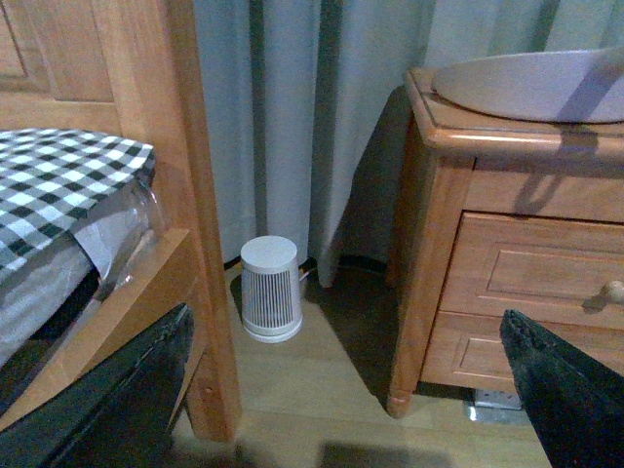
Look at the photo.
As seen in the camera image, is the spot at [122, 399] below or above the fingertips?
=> Below
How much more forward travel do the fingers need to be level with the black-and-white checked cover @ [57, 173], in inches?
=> 7.4 inches
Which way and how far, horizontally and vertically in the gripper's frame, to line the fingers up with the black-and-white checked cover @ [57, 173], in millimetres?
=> Left: 193 millimetres / down: 29 millimetres
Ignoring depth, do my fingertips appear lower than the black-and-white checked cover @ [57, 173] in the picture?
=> Yes
